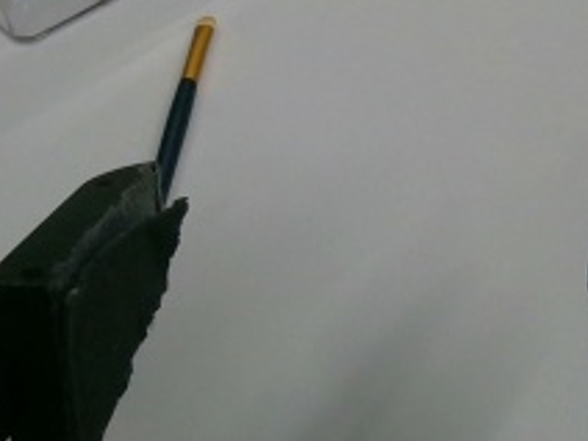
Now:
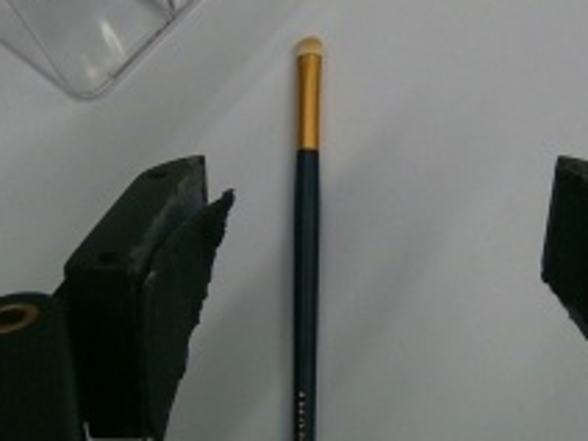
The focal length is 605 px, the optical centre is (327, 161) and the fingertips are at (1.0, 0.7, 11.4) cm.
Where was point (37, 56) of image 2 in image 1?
out of view
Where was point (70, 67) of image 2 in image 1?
[18, 22]
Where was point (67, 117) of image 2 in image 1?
[5, 55]
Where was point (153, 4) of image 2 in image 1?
out of view
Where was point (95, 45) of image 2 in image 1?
[42, 11]
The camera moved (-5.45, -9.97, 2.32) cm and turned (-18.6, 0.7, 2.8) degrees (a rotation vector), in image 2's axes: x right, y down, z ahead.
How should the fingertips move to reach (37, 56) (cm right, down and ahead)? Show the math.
In image 1: out of view, so can't triangulate
Depth by eye ≈ 19.3 cm
Right of the camera = (x − centre x) × depth ÷ focal length = (37 − 327) × 19.3 ÷ 605 = -9.3 cm
Down from the camera = (y − centre y) × depth ÷ focal length = (56 − 161) × 19.3 ÷ 605 = -3.3 cm
From the fingertips = (right, down, depth) − fingertips = (-9.3, -3.3, 19.3) − (1.0, 0.7, 11.4) = (-10.3, -4.0, 7.9) cm
If I closed now, would that point be between the fingertips? no
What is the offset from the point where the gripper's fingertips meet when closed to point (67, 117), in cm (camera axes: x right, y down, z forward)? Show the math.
In image 1: (5, 55)
Lens distortion: small
Without the rotation = (5, 55) rotated by (18.6, -0.7, -2.8) degrees = (-53, -150)
Shift in y = -150 − 117 = -267 px
Pixels from centre = -150 − 161 = -311 px
Depth = (focal length × move down − pixels from centre × move ahead) ÷ shift = (605 × (-9.97) − (-311) × 2.32) ÷ (-267) = (-6031.85 − (-721.52)) ÷ (-267) = -5310.33 ÷ (-267) = 19.9 cm
Right of the camera = (x − centre x) × depth ÷ focal length = (67 − 327) × 19.9 ÷ 605 = -8.6 cm
Down from the camera = (y − centre y) × depth ÷ focal length = (117 − 161) × 19.9 ÷ 605 = -1.4 cm
From the fingertips = (right, down, depth) − fingertips = (-8.6, -1.4, 19.9) − (1.0, 0.7, 11.4) = (-9.6, -2.1, 8.5) cm
If I closed now, would that point be between the fingertips? no
